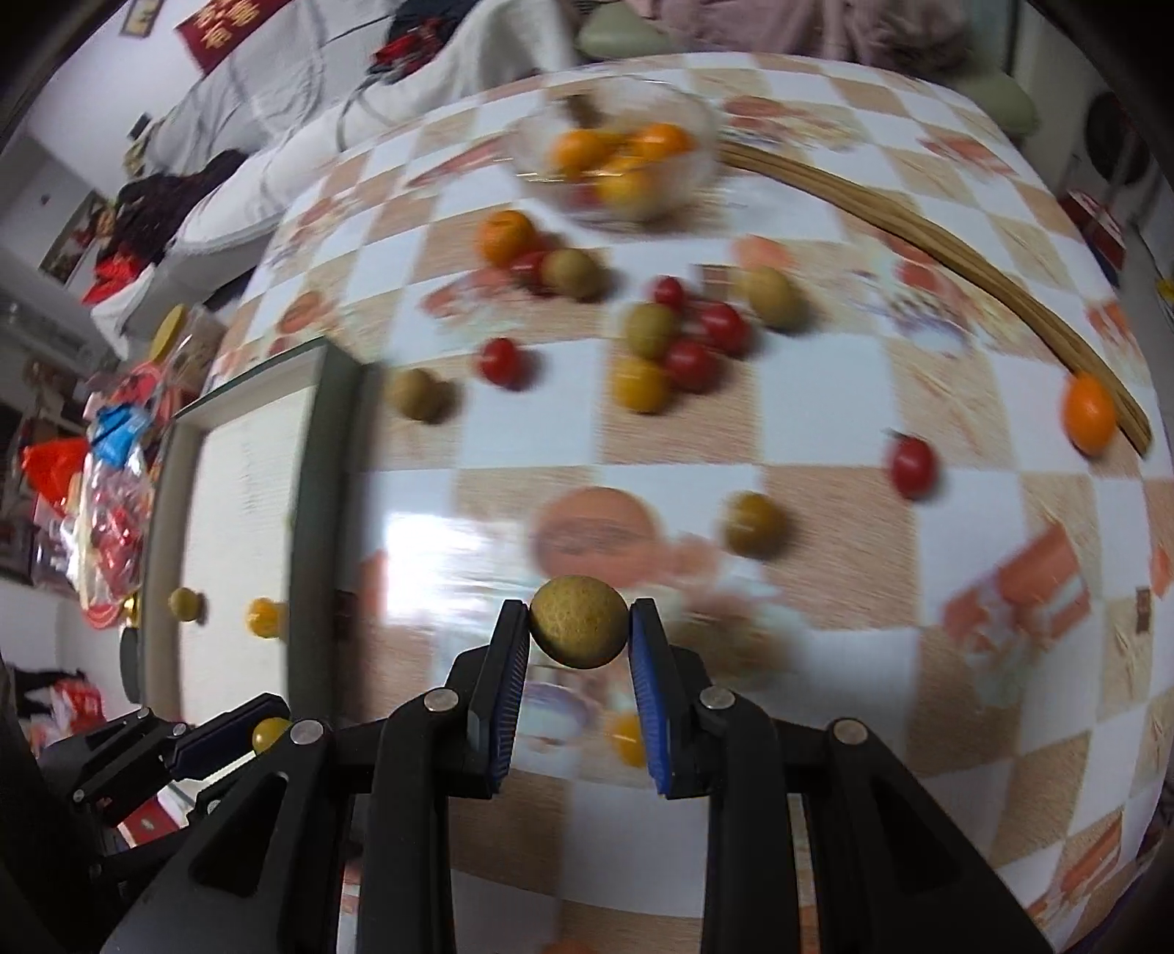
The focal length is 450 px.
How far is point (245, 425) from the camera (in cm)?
26.3
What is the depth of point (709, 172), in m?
0.186
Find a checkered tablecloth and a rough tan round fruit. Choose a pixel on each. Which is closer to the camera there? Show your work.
Checkered tablecloth: at (844, 412), depth ~ 16.0 cm
Rough tan round fruit: at (580, 622), depth ~ 11.3 cm
Comparison: 11.3 < 16.0
Closer to the camera: rough tan round fruit
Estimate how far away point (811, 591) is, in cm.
14.7
